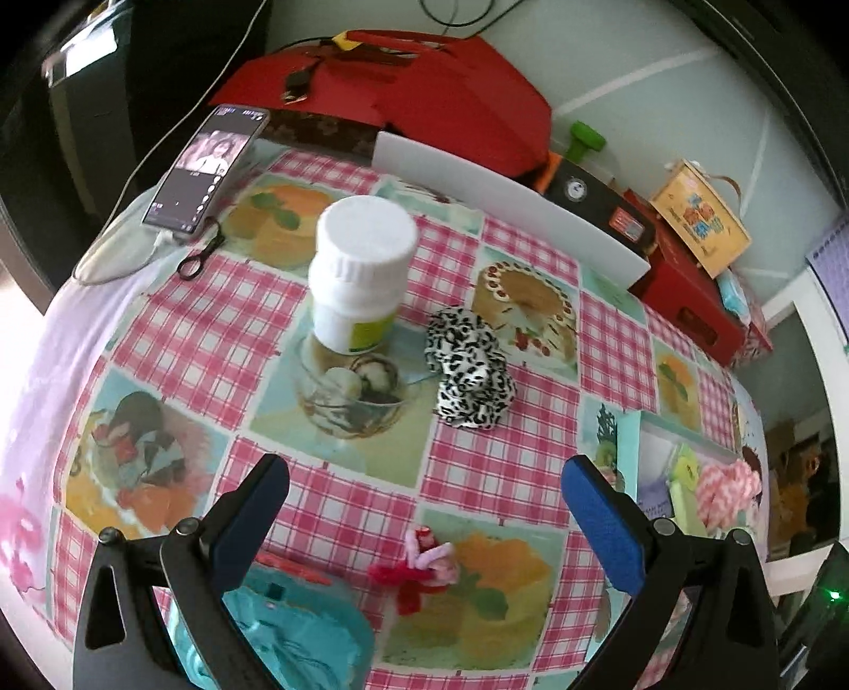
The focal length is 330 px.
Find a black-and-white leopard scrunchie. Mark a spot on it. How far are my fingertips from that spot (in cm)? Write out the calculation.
Where the fingertips would meet: pixel (422, 450), depth: about 13.1 cm
Black-and-white leopard scrunchie: pixel (476, 386), depth: about 20.3 cm
Forward = object depth - fingertip depth = 20.3 - 13.1 = 7.2 cm
Right of the fingertips: about 3.4 cm
Down from the fingertips: about -2.1 cm
Straight-line distance = sqrt(forward^2 + right^2 + down^2) = sqrt(7.2^2 + 3.4^2 + (-2.1)^2) = 8.2 cm
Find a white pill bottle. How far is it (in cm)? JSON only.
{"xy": [366, 238], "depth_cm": 14.3}
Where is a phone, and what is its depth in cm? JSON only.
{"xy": [184, 197], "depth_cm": 21.3}
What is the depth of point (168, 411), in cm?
16.5
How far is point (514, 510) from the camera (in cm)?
20.6
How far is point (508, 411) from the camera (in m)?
0.241
